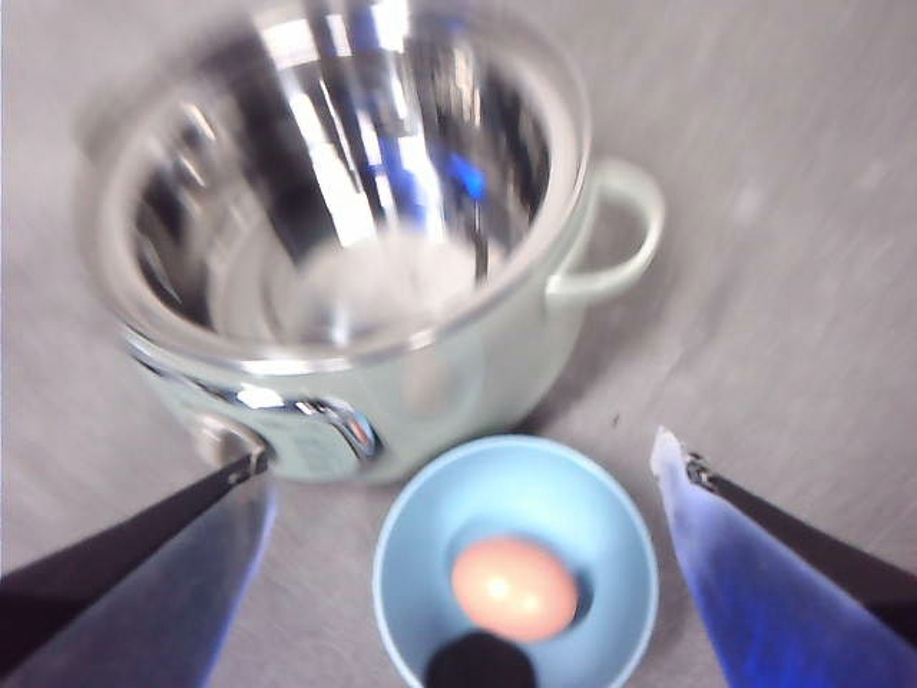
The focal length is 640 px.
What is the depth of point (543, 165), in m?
0.313
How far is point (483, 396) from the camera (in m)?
0.299
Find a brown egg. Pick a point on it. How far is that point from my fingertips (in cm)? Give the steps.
Where the fingertips would meet: at (469, 466), depth ~ 13.4 cm
Brown egg: at (513, 588), depth ~ 29.1 cm
Ahead = object depth - fingertip depth = 29.1 - 13.4 = 15.7 cm
Right of the fingertips ~ 2.0 cm
Down from the fingertips ~ 8.5 cm
Straight-line distance = sqrt(ahead**2 + right**2 + down**2) = sqrt(15.7**2 + 2.0**2 + 8.5**2) = 18.0 cm
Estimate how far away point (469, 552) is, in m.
0.309
